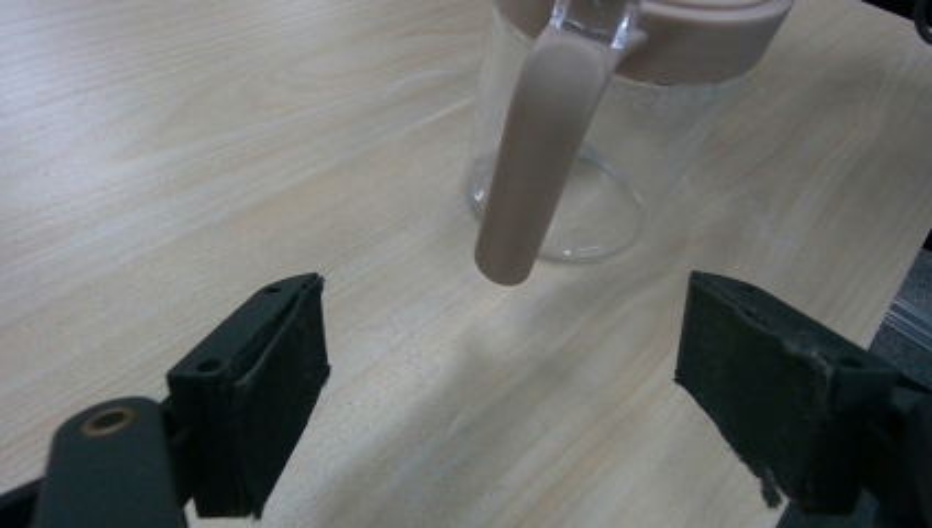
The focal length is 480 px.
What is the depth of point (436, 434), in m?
0.135
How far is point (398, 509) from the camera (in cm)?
12.2
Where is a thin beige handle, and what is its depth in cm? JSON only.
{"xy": [570, 62], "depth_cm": 9.8}
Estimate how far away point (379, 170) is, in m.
0.200
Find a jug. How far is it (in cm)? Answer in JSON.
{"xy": [609, 75], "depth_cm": 10.0}
